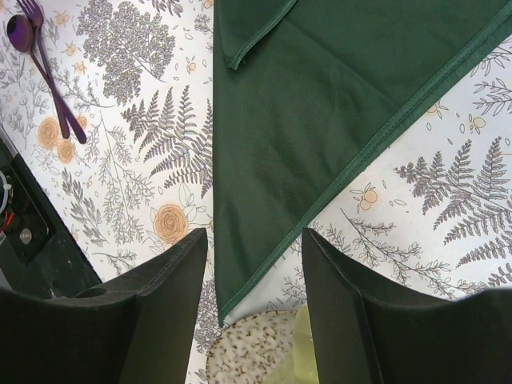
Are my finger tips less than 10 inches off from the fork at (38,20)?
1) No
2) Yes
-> 1
